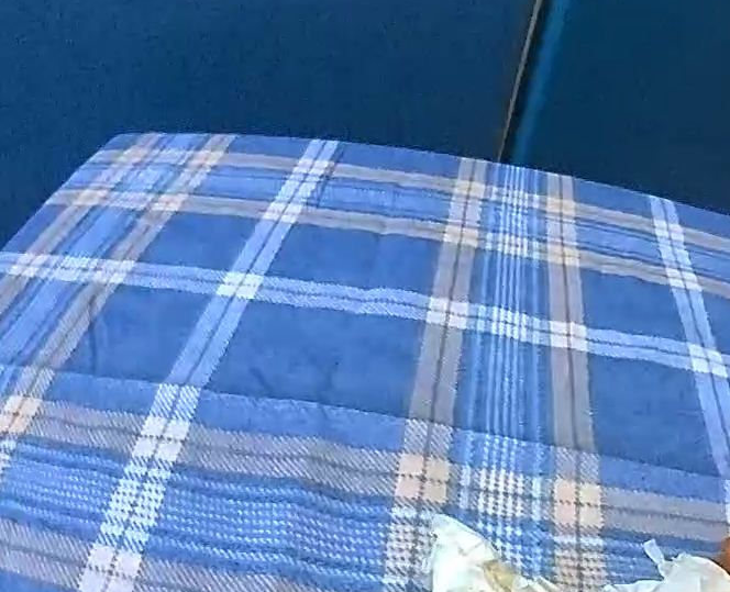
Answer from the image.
1. Report the depth value at the spot at (109, 236). Report lengths in centimeters.
24.3 cm.
2. Does the spot at (578, 373) fall at a range of less than 25 cm from the camera? (yes/no)
Yes.
3. How far away from the viewer does the spot at (718, 428) sit? Report lengths in centimeters.
17.4 cm.
